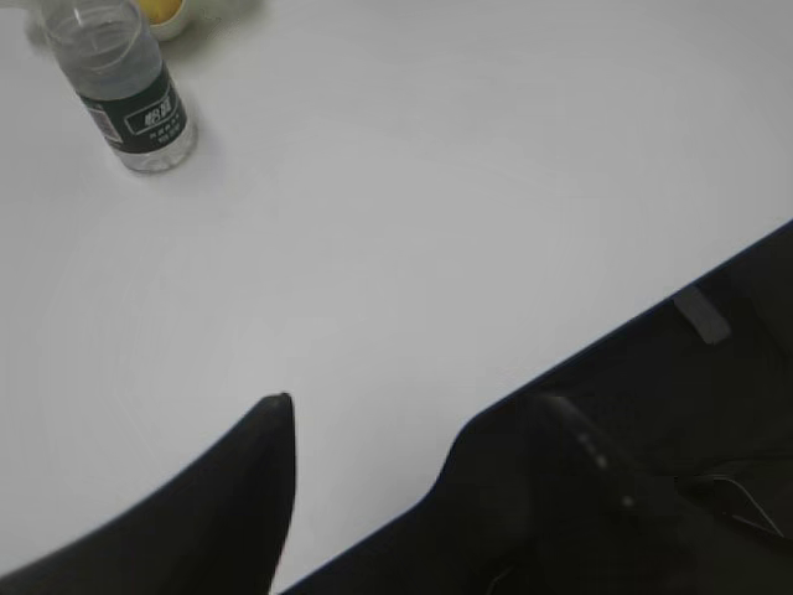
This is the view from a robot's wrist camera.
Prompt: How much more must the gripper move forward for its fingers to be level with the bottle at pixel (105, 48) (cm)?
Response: 28.2 cm from the fingertips.

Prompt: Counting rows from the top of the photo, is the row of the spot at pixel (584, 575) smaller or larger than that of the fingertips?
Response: The row number is larger for the spot at pixel (584, 575).

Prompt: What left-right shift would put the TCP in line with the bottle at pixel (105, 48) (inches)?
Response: For the bottle at pixel (105, 48): 6.9 in left.

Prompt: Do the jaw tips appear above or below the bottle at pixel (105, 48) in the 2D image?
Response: In the 2D image, the jaw tips are below the bottle at pixel (105, 48).

